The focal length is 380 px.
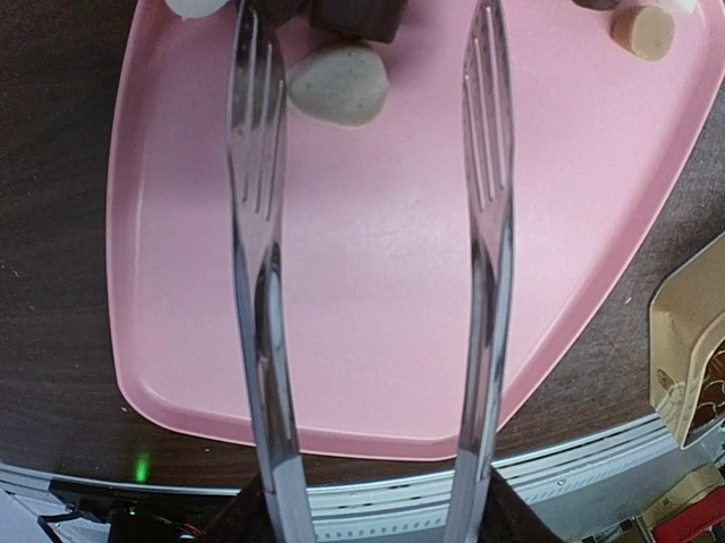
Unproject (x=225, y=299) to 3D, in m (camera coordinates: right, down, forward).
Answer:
(-0.058, 0.012, 0.155)

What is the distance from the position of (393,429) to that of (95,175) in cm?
20.5

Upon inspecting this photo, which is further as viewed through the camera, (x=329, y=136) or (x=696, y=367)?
(x=696, y=367)

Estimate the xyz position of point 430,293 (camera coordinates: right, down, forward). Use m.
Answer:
(0.030, 0.009, 0.166)

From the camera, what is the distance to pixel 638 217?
149 millimetres

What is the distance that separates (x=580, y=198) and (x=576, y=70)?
0.06m

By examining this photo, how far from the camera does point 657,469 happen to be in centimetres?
40.3

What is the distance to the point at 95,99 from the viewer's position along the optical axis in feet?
0.34

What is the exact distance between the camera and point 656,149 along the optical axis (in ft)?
0.45

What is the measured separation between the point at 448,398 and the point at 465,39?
0.597 ft

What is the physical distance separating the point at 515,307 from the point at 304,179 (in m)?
0.12

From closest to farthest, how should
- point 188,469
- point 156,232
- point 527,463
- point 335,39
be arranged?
point 335,39
point 156,232
point 188,469
point 527,463

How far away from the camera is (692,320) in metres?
0.16

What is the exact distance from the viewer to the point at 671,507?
50.8 centimetres

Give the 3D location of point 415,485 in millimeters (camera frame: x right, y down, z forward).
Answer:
(42, 172, 272)

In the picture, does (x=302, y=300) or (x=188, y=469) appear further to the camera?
(x=188, y=469)

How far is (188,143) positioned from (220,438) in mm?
154

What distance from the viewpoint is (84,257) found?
5.37 inches

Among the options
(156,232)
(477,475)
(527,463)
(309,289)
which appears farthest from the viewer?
(527,463)

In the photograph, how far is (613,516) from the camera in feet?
1.67

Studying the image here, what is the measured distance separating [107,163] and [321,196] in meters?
0.08

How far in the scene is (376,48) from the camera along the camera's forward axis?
0.359ft
